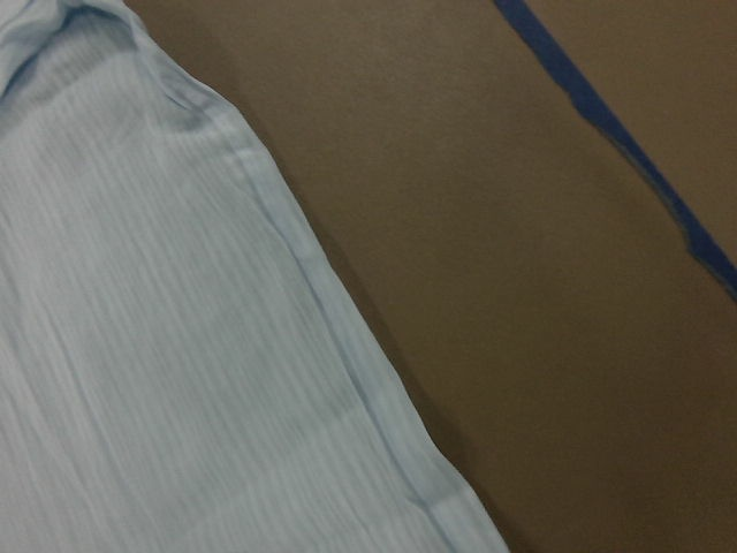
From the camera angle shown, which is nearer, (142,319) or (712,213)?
(712,213)

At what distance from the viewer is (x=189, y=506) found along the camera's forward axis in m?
0.222

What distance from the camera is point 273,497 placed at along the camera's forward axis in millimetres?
213

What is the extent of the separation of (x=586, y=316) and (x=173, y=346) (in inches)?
6.70

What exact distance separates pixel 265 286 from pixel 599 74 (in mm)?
158

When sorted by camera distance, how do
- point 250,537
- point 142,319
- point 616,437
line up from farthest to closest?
point 142,319
point 250,537
point 616,437

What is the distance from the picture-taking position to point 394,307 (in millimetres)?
214

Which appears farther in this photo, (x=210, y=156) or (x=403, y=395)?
(x=210, y=156)

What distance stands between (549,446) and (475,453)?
0.089 ft

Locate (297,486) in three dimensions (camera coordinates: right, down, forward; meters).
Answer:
(-0.029, 0.084, 0.211)

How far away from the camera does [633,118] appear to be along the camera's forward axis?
201 mm

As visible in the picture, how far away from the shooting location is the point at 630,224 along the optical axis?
0.645 ft

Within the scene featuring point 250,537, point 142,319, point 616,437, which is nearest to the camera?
point 616,437

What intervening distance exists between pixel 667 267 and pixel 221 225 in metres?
0.178

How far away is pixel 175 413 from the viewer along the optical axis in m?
0.229

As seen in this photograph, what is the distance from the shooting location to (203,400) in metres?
0.227

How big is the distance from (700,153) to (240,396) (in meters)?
0.202

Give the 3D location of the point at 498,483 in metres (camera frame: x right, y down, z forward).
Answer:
(0.047, 0.077, 0.196)

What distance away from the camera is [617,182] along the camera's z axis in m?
0.199

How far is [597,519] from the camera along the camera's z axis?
0.613ft

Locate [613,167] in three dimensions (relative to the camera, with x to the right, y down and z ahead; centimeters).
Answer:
(9.2, -4.0, 20.0)

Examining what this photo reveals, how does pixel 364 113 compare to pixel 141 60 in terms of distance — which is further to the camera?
pixel 141 60

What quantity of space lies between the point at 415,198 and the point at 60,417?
0.184 meters
